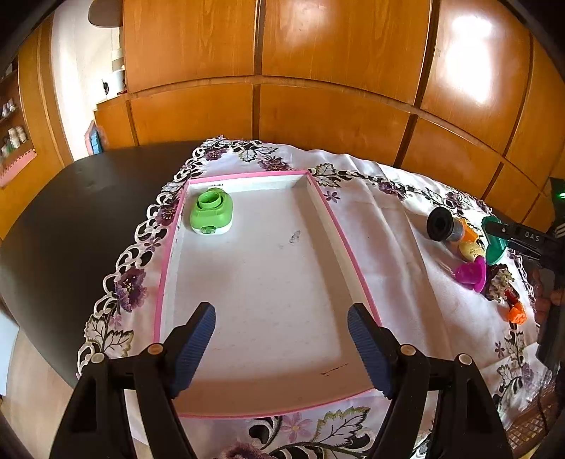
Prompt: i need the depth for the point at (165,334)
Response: 163 mm

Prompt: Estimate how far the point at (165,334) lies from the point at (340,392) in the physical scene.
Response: 162 mm

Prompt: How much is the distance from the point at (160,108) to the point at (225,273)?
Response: 522 mm

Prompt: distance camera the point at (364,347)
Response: 85 mm

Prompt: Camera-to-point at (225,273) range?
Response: 224 mm

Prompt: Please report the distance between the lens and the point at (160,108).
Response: 428 mm

